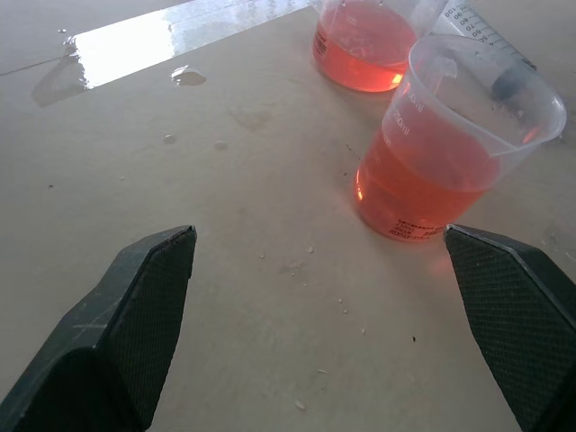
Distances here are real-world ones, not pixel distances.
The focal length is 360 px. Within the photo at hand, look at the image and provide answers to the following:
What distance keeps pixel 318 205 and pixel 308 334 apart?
7.3cm

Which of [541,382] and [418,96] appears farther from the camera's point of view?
[418,96]

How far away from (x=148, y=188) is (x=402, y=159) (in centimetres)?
13.0

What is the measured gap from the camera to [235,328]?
158 mm

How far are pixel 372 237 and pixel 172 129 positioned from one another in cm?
13.4

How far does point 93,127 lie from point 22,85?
0.193 ft

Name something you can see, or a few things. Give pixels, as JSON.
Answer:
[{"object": "shorter cup", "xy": [451, 153]}]

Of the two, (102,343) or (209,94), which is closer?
(102,343)

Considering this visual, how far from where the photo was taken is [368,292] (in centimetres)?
18.0

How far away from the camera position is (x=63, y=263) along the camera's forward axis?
0.158 metres

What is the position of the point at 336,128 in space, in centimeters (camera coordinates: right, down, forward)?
(2.9, -5.9, 24.1)

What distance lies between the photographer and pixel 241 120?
0.229 meters

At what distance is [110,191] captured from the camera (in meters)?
0.183

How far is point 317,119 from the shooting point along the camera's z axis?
24.2 centimetres

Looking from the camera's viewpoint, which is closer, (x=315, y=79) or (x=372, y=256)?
(x=372, y=256)

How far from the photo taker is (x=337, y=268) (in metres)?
0.185

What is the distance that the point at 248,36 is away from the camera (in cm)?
27.9

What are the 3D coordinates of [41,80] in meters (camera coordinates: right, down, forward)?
(-0.159, -0.085, 0.222)
